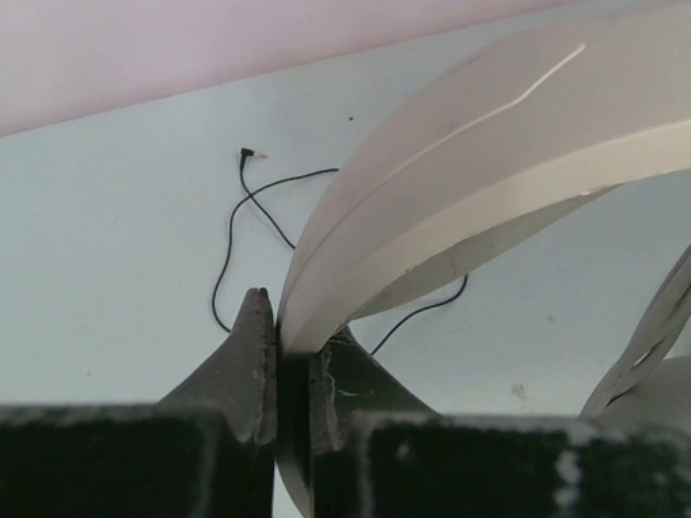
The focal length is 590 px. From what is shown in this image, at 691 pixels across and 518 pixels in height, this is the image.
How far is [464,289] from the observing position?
52.1cm

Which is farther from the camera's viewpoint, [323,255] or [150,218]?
[150,218]

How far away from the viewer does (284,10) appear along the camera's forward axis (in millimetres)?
630

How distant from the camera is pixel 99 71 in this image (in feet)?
2.11

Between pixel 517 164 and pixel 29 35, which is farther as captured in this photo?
pixel 29 35

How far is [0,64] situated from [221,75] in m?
0.24

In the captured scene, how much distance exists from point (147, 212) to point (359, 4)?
328mm

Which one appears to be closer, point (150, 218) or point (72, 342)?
point (72, 342)

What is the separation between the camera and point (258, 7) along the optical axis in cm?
62.1

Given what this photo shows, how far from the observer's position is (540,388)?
0.47m

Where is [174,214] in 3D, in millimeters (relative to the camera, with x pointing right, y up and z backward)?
(-178, 46, -593)

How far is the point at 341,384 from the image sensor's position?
9.0cm

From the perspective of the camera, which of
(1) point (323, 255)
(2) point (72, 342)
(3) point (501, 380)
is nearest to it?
(1) point (323, 255)

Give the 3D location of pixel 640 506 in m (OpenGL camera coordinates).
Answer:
(0.016, -0.014, -0.033)

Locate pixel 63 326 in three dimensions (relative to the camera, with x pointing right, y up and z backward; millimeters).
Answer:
(-268, -64, -537)

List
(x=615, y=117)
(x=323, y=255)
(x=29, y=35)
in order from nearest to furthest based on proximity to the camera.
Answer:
(x=615, y=117)
(x=323, y=255)
(x=29, y=35)

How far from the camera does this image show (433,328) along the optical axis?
0.51 meters

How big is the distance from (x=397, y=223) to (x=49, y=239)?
0.60m

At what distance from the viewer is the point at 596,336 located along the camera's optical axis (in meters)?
0.49

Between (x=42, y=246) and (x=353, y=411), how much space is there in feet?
1.97

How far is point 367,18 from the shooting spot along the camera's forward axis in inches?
26.10

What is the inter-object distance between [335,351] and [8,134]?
72.7cm

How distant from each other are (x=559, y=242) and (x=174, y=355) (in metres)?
0.36
